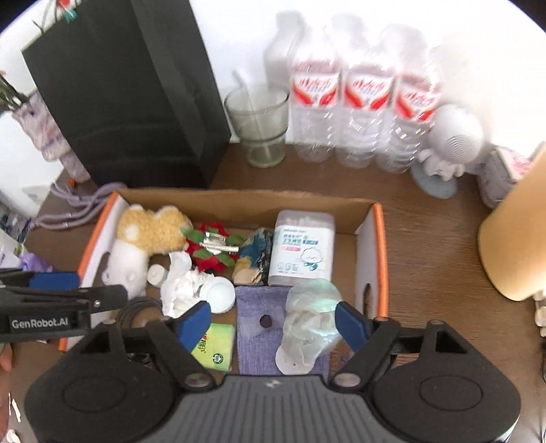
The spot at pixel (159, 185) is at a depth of 38cm.
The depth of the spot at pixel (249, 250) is 29cm.
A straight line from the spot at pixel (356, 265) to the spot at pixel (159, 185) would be 32cm long.
